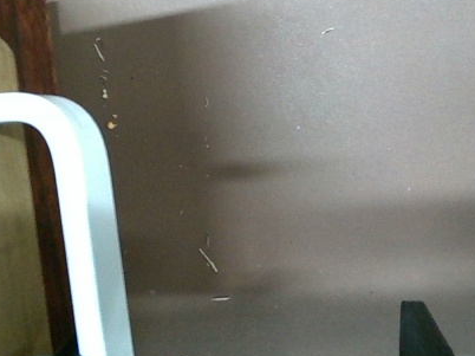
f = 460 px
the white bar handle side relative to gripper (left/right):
left
